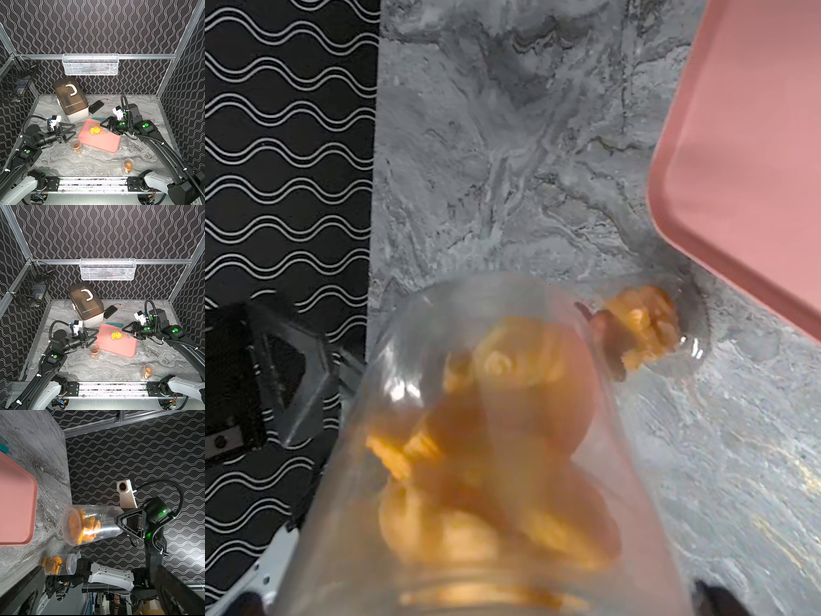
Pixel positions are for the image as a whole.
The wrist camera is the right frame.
> Depth estimate for the spot at (739, 18), please. Report lengths in millimeters. Format: JSON
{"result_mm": 341}
> Depth estimate for the spot at (266, 182), please. Report lengths in millimeters. Format: JSON
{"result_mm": 709}
> Depth estimate for the spot at (796, 244), please. Report lengths in millimeters. Format: JSON
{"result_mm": 326}
> Depth estimate for the spot at (617, 259), please. Report lengths in millimeters. Format: JSON
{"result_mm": 429}
> Depth estimate for the spot at (762, 535), please. Report lengths in millimeters. Format: JSON
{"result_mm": 361}
> Depth estimate for the spot at (607, 58), please. Report lengths in millimeters. Format: JSON
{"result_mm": 420}
> what depth is the spot at (780, 583) at
Report lengths in millimeters. Format: JSON
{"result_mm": 355}
> how far apart the spot at (762, 535) and the spot at (796, 244)
Report lengths in millimeters. Format: JSON
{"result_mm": 149}
